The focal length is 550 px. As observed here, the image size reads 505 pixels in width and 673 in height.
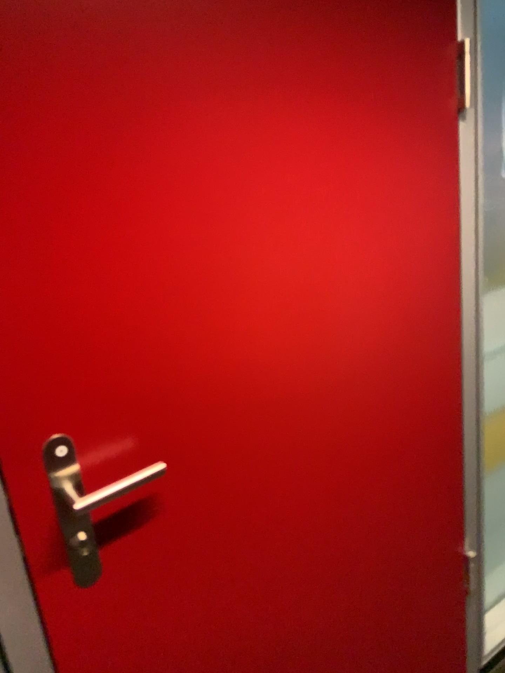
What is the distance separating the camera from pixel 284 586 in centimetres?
102

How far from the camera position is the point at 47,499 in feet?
2.41

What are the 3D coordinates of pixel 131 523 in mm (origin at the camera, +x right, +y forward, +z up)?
(-176, 814, -285)

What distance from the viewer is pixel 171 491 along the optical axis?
846 millimetres

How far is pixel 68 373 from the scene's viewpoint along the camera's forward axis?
726 millimetres

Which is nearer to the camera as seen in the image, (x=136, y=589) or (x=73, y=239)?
(x=73, y=239)

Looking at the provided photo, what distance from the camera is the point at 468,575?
139cm

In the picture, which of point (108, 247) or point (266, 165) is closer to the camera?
point (108, 247)

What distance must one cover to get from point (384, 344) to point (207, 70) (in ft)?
1.92

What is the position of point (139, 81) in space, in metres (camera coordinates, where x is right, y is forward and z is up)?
(-0.14, 0.71, 0.32)

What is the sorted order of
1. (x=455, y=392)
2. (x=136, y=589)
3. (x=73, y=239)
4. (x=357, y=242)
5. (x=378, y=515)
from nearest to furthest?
1. (x=73, y=239)
2. (x=136, y=589)
3. (x=357, y=242)
4. (x=378, y=515)
5. (x=455, y=392)

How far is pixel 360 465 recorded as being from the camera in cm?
109

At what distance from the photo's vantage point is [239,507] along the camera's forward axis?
3.05 feet

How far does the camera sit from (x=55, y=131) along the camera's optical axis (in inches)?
26.3

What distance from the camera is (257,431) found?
93 cm

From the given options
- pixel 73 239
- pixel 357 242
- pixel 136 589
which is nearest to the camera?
pixel 73 239

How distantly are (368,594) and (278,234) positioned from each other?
31.1 inches

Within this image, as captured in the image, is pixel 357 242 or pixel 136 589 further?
pixel 357 242

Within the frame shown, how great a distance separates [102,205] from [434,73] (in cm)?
69

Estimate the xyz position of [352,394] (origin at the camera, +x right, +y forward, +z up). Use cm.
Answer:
(19, 104, -12)

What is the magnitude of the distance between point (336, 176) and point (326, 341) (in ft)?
0.93

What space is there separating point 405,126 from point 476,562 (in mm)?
1074

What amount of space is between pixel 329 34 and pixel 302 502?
795mm
